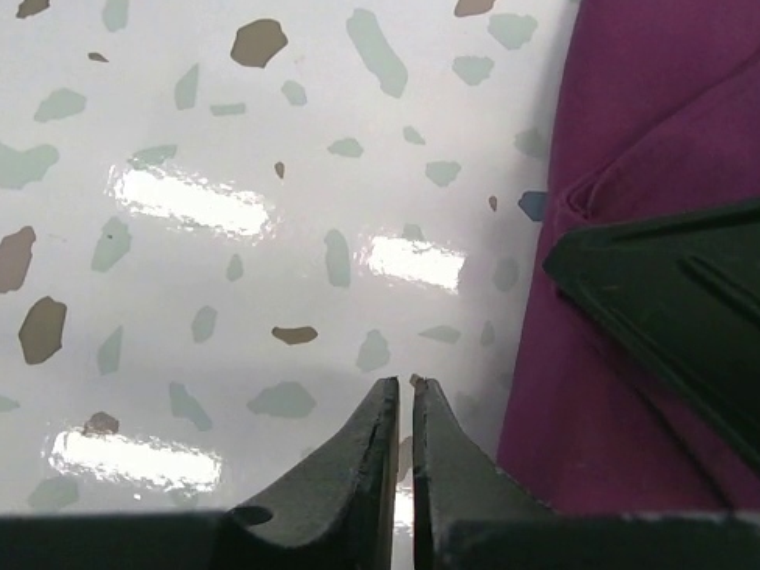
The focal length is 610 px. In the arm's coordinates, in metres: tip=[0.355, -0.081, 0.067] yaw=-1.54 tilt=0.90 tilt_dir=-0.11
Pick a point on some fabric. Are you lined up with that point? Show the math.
Fabric: at (749, 56)
Going straight down, the gripper lands at: (387, 368)
Gap right in the picture ≈ 0.133 m
Gap up in the picture ≈ 0.115 m
Picture right, in the arm's axes = (cos(yaw), sin(yaw)) = (cos(-1.54), sin(-1.54)) = (0.031, -1.000)
Picture up, in the arm's axes = (-sin(yaw), cos(yaw)) = (1.000, 0.031)
Move = gap right * picture right + gap up * picture up = 0.133 * (0.031, -1.000) + 0.115 * (1.000, 0.031) = (0.119, -0.129) m
Goal = tip + move = (0.355, -0.081) + (0.119, -0.129) = (0.474, -0.210) m
Distance to move = sqrt(0.119^2 + (-0.129)^2) = 0.176 m
Lined up (within 0.02 m)? 0.176 >= 0.02, so no
